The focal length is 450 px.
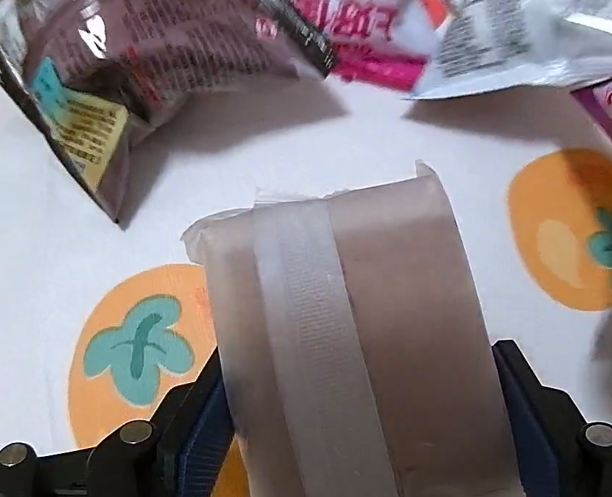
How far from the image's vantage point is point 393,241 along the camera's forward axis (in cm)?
10.6

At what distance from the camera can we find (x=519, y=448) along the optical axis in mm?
84

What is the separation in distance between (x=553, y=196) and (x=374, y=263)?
123 millimetres

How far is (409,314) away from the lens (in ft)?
0.327

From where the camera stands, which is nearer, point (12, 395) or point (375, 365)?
point (375, 365)

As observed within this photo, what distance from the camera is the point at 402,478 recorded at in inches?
3.40

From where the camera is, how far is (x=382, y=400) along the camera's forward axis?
0.093 meters

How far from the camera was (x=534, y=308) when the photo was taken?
163 millimetres

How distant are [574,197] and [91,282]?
0.691ft

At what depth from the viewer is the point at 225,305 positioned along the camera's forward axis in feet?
0.346

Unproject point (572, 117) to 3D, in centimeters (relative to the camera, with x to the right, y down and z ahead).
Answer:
(13.2, -6.6, 19.1)

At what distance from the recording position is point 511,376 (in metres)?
0.093

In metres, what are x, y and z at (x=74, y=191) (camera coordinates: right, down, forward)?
(-0.100, -0.023, 0.174)

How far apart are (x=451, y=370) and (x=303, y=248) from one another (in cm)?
4.4

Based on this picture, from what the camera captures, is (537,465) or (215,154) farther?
(215,154)

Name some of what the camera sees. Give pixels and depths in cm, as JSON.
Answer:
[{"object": "white seam strip", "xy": [349, 361], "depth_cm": 9.7}]

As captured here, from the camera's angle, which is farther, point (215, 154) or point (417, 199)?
point (215, 154)
